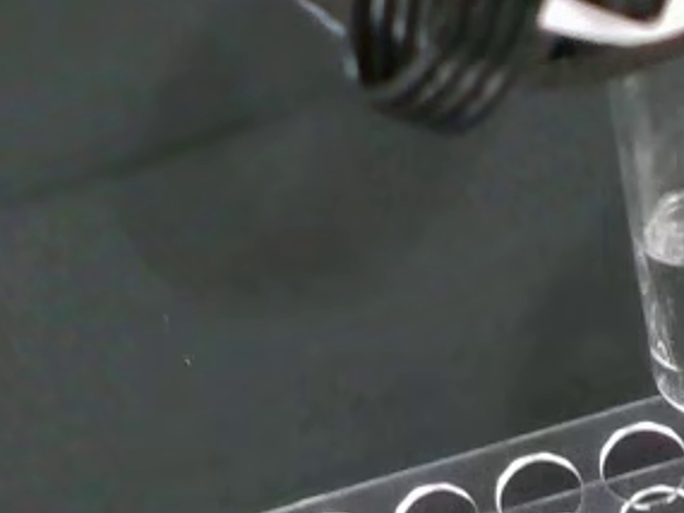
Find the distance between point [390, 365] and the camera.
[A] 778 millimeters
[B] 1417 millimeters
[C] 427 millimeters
C
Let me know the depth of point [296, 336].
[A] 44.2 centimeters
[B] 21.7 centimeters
A
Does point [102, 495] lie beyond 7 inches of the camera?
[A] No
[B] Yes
B
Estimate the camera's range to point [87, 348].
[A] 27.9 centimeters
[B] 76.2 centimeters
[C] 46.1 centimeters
C
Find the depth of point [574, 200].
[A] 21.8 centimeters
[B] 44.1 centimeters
B
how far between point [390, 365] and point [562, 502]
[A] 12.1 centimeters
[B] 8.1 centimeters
B
